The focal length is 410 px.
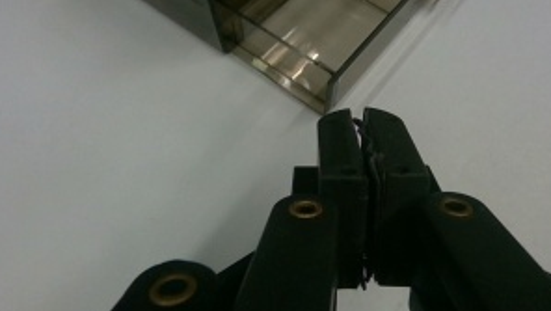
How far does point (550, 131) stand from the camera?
0.619 ft

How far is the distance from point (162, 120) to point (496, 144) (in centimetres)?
16.6

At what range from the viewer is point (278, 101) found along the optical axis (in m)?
0.208

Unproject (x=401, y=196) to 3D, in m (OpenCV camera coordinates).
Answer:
(0.024, 0.008, 0.074)

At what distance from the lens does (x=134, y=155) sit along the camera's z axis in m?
0.202

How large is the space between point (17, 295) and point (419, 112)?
0.640ft

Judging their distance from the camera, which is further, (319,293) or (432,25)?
(432,25)

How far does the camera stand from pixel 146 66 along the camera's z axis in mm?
224

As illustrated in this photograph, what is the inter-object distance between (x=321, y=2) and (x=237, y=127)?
0.308ft

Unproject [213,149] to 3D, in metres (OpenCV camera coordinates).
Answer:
(-0.029, -0.003, 0.200)

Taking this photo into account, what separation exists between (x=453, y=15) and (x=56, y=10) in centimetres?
23.4

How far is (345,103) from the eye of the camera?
0.206m

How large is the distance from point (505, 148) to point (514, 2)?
102 millimetres

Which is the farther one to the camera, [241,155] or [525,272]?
[241,155]

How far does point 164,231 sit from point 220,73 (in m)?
0.086

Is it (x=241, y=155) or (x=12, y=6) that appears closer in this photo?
(x=241, y=155)

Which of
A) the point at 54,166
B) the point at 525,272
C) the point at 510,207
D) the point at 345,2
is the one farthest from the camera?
the point at 345,2

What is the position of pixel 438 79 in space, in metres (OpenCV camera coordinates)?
(0.087, -0.041, 0.207)

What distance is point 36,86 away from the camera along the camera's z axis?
224 millimetres

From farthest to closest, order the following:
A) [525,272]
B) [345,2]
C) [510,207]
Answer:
[345,2] > [510,207] > [525,272]

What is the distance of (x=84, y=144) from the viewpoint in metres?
0.207

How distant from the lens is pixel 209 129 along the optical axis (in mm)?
204

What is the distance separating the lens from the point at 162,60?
22.5 centimetres
